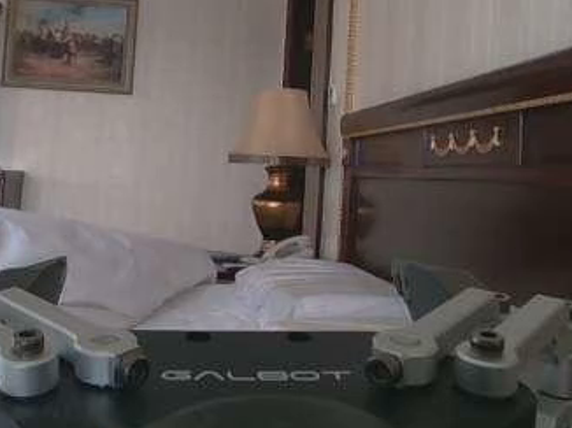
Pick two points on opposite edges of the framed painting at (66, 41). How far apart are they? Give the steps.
Real size ≈ 76.6 cm
Opposite edges: (6, 37), (134, 46)
Size in pixels = sqrt((134 - 6)^2 + (46 - 37)^2) = 128 px
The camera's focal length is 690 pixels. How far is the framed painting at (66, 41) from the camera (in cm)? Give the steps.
Distance = focal length * real size / size in pixels = 690 * 76.6 / 128 = 412.9 cm
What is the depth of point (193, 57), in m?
4.173
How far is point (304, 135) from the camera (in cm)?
280.3
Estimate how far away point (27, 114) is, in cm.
409.8
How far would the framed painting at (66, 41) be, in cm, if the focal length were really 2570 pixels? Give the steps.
Distance = focal length * real size / size in pixels = 2570 * 76.6 / 128 = 1538.0 cm
